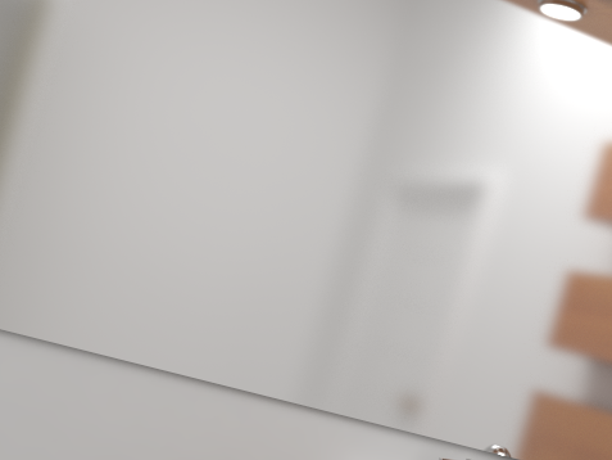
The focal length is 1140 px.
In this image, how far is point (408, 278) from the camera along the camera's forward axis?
2039mm

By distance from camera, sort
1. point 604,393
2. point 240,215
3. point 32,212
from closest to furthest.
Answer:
point 32,212, point 240,215, point 604,393

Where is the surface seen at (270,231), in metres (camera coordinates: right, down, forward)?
(-0.06, 0.00, 1.94)

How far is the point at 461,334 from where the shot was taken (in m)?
2.08

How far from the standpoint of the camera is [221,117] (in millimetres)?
1902

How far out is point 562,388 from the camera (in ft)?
7.10

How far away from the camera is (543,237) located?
2135mm

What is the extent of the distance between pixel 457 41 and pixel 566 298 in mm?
526

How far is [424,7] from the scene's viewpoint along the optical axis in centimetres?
203

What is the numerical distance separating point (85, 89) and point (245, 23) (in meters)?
0.29

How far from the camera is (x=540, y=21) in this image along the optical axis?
2.11 meters

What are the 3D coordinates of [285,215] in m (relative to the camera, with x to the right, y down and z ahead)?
(-0.04, -0.02, 1.95)

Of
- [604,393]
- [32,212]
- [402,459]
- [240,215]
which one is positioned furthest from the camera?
[604,393]

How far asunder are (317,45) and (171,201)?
368 mm

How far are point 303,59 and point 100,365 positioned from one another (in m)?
0.62

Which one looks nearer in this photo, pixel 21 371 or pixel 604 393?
pixel 21 371

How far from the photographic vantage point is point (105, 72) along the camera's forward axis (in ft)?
6.00

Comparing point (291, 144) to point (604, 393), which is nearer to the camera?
point (291, 144)

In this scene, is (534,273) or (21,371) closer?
(21,371)

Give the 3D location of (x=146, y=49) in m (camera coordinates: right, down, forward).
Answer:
(-0.26, -0.29, 1.85)

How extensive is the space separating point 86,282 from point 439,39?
754 millimetres

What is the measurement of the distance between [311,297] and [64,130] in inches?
19.9

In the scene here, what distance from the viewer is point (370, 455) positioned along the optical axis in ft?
6.68
